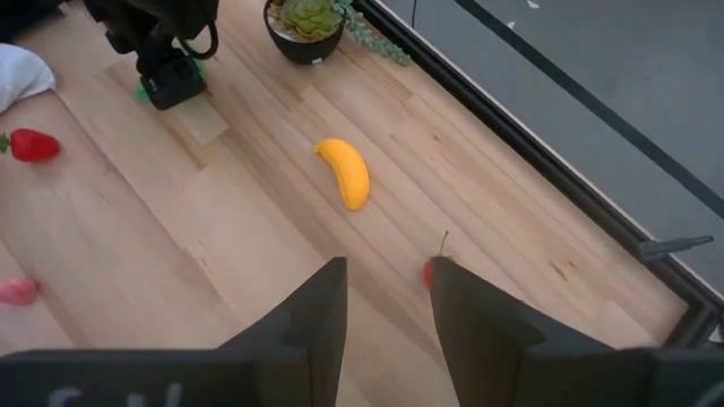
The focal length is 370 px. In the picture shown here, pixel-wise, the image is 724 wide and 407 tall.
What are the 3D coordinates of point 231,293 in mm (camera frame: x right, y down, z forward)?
(-140, 97, 401)

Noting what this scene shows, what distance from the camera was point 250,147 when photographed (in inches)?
18.00

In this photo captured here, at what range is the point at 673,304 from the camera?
0.426m

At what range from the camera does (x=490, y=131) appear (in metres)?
0.485

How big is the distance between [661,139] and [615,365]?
193.8cm

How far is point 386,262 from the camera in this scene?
1.385 feet

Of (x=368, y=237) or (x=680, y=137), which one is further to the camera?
(x=680, y=137)

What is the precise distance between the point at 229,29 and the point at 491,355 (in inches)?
22.08

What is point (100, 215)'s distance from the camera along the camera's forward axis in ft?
1.377

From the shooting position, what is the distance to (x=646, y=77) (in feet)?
5.259

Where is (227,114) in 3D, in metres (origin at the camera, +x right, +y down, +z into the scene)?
(-0.168, -0.117, 0.470)

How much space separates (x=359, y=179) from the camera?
42.2cm

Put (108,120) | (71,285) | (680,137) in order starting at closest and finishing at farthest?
(71,285)
(108,120)
(680,137)

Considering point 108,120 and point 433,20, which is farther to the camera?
point 433,20

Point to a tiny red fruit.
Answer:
(429,271)

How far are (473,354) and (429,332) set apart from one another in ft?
1.133

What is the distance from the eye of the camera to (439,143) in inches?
18.69

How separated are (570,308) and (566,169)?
170mm
